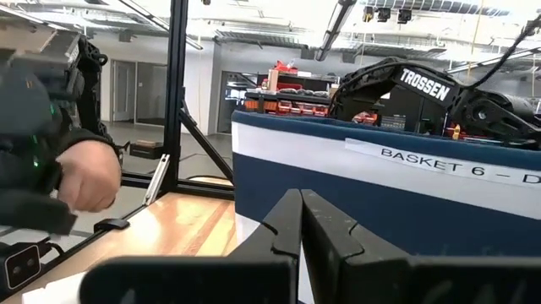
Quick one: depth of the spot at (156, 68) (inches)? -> Roughly 202.2 inches.
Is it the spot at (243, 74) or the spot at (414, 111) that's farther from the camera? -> The spot at (243, 74).
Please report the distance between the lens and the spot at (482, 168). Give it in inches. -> Roughly 6.5 inches.
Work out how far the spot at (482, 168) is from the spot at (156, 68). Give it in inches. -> Roughly 224.7 inches.
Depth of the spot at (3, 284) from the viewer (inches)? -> Roughly 13.3 inches.
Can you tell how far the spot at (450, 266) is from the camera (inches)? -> Roughly 1.3 inches.
